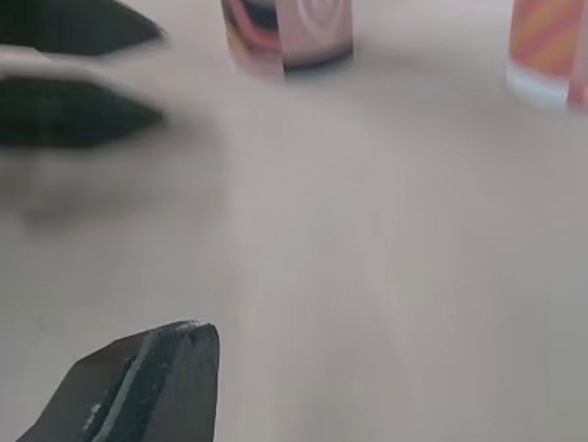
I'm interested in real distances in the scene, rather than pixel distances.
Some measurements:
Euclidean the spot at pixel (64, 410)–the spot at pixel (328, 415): 81mm
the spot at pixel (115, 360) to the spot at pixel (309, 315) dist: 95mm
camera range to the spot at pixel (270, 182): 229mm
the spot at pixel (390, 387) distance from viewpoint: 144mm
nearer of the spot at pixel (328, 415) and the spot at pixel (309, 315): the spot at pixel (328, 415)
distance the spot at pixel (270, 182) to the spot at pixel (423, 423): 118mm
